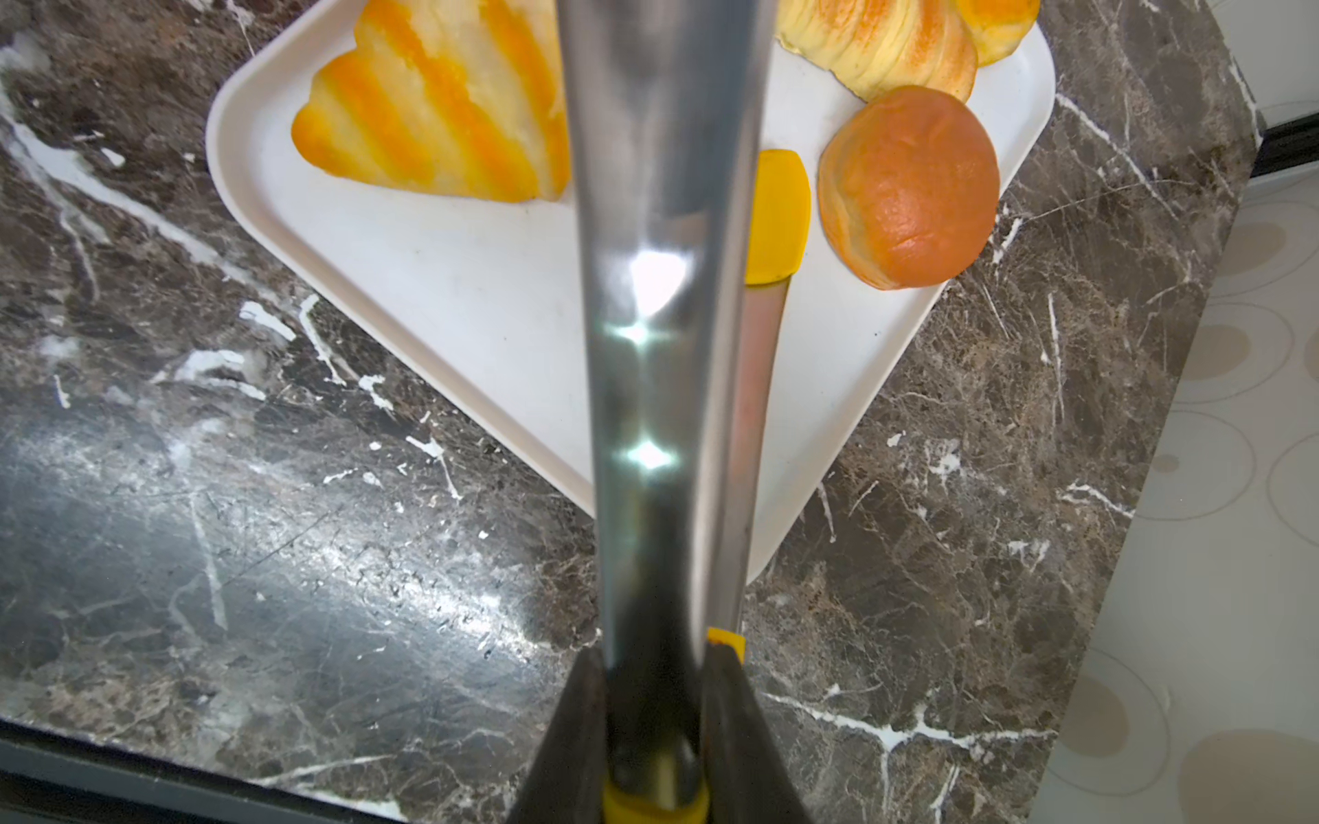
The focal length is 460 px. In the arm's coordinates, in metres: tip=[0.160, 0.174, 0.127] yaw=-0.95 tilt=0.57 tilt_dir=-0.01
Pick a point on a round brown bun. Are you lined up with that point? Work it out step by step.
Round brown bun: at (909, 164)
Going straight down, the gripper lands at: (565, 527)
Offset right in the image ≈ 0.152 m
Offset up in the image ≈ 0.157 m
Image right, in the arm's axes = (cos(yaw), sin(yaw)) = (cos(-0.95), sin(-0.95)) = (0.582, -0.813)
Image up, in the arm's axes = (-sin(yaw), cos(yaw)) = (0.813, 0.582)
Move = offset right · image right + offset up · image up = 0.152 · (0.582, -0.813) + 0.157 · (0.813, 0.582) = (0.216, -0.032) m
Target = tip + move = (0.160, 0.174) + (0.216, -0.032) = (0.376, 0.142) m
Distance to move = √(0.216² + (-0.032)²) = 0.218 m
Lined up (within 0.02 m)? 0.218 ≥ 0.02, so no
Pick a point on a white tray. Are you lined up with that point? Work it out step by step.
White tray: at (451, 276)
Going straight down, the gripper lands at: (565, 527)
Offset right in the image ≈ -0.047 m
Offset up in the image ≈ 0.099 m
Image right, in the arm's axes = (cos(yaw), sin(yaw)) = (cos(-0.95), sin(-0.95)) = (0.582, -0.813)
Image up, in the arm's axes = (-sin(yaw), cos(yaw)) = (0.813, 0.582)
Move = offset right · image right + offset up · image up = -0.047 · (0.582, -0.813) + 0.099 · (0.813, 0.582) = (0.053, 0.096) m
Target = tip + move = (0.160, 0.174) + (0.053, 0.096) = (0.213, 0.270) m
Distance to move = √(0.053² + 0.096²) = 0.110 m
Lined up (within 0.02 m)? 0.110 ≥ 0.02, so no
